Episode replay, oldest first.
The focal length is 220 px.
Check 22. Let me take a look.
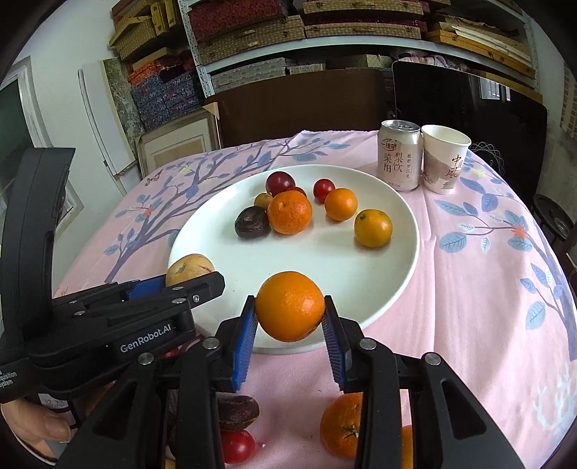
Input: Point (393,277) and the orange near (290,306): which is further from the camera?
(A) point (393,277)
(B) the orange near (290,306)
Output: (A) point (393,277)
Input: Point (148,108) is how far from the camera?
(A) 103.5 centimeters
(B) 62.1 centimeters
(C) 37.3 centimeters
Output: (A) 103.5 centimeters
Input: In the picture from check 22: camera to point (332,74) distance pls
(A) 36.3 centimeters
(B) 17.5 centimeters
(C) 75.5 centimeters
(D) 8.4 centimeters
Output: (C) 75.5 centimeters
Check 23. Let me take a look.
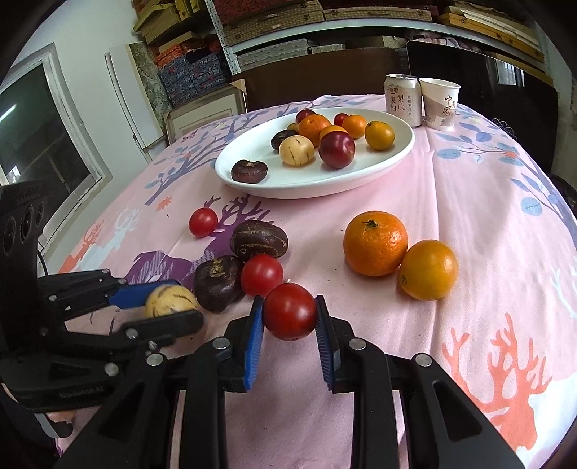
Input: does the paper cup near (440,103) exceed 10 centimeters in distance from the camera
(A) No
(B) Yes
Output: (B) Yes
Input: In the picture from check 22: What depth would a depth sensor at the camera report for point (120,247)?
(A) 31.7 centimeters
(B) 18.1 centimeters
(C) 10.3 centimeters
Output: (A) 31.7 centimeters
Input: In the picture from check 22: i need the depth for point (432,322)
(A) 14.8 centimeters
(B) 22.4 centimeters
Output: (A) 14.8 centimeters
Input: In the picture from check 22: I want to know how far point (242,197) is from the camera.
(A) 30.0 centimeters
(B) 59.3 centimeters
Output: (A) 30.0 centimeters
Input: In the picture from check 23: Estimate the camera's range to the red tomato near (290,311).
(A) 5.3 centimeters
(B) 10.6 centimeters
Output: (B) 10.6 centimeters
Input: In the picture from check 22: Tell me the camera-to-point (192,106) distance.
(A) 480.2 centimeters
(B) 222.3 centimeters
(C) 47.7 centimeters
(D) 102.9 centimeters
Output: (D) 102.9 centimeters
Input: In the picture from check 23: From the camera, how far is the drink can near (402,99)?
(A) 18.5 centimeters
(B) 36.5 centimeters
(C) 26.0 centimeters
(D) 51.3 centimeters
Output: (C) 26.0 centimeters
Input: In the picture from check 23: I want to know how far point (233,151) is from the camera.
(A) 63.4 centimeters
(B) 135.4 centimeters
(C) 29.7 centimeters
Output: (C) 29.7 centimeters
